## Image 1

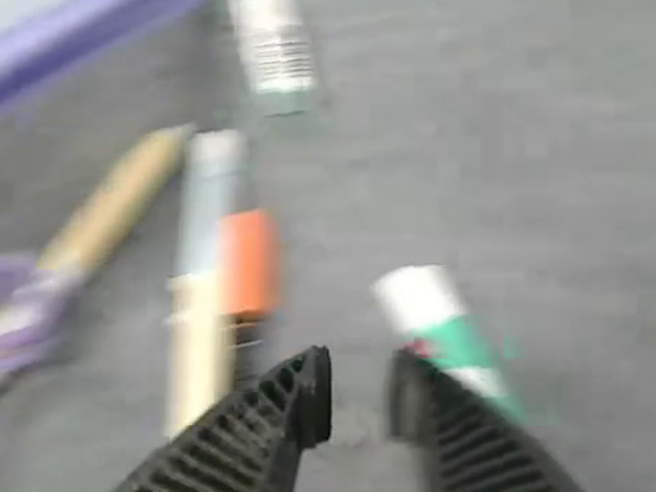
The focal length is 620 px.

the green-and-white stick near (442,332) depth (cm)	23
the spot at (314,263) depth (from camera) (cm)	24
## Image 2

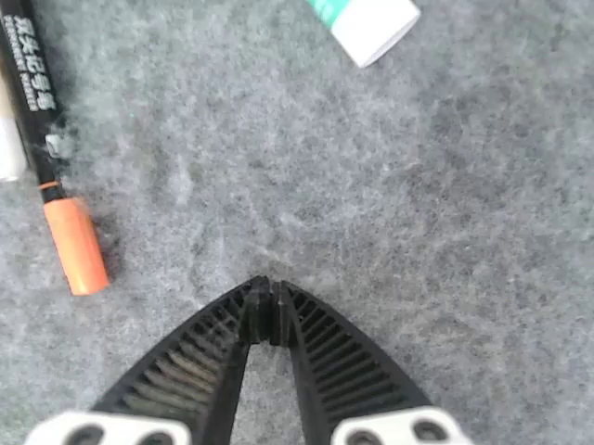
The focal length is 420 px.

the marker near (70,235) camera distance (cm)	11
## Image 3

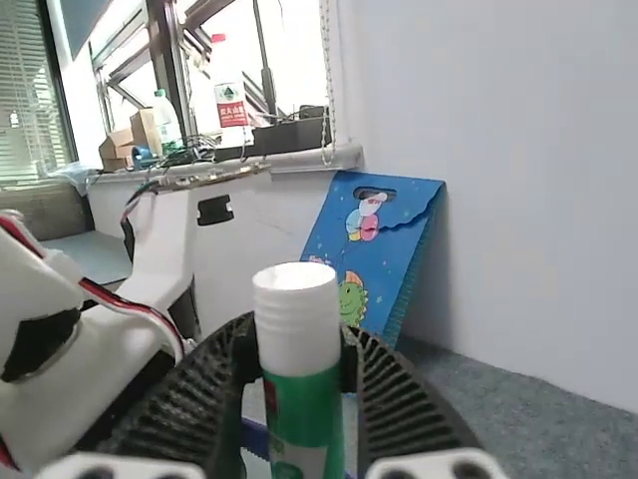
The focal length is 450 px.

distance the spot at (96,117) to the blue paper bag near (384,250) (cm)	242
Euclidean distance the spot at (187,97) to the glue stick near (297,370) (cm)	157
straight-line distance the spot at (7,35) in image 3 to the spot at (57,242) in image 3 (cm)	118
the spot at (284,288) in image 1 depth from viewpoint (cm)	24
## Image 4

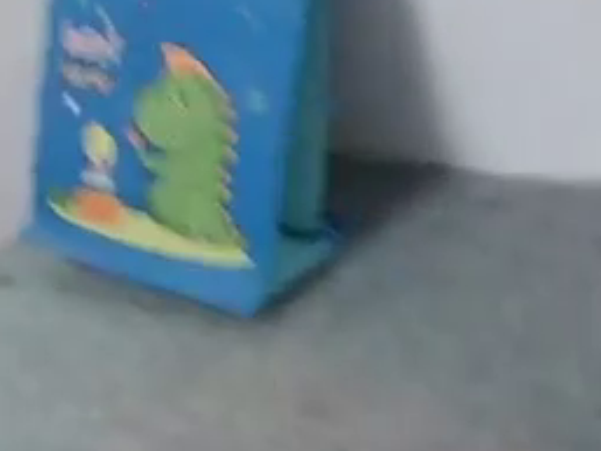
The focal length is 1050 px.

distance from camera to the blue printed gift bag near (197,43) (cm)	56
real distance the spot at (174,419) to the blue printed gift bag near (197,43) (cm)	19
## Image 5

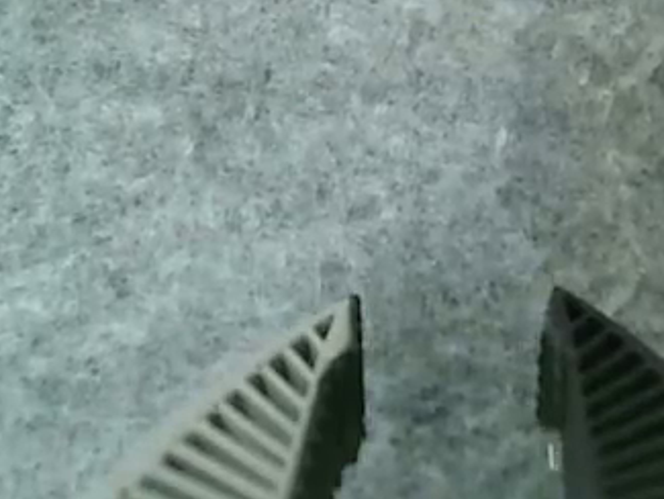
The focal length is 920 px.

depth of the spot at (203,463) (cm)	10
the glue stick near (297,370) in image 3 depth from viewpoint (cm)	11
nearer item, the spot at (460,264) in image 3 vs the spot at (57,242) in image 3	spot at (460,264) in image 3
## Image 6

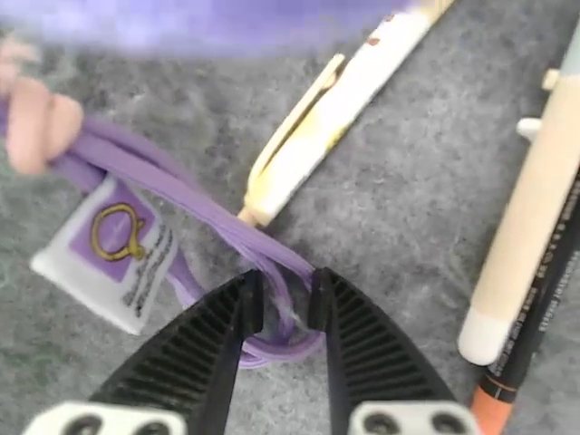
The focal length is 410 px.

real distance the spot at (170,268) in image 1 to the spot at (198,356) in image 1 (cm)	4
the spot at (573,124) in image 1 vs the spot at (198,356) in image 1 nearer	spot at (198,356) in image 1
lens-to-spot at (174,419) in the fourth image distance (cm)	50
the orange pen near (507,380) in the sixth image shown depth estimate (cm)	12
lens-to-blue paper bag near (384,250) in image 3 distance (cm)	55
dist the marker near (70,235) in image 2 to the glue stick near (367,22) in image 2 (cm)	10
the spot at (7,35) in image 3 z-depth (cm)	229
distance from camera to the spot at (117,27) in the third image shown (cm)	193
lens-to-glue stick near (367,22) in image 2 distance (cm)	11
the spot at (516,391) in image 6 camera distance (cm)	12
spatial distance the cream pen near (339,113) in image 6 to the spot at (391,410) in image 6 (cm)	7
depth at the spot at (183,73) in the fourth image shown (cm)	57
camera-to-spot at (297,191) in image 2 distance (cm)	13
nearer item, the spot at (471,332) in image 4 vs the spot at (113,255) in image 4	spot at (471,332) in image 4
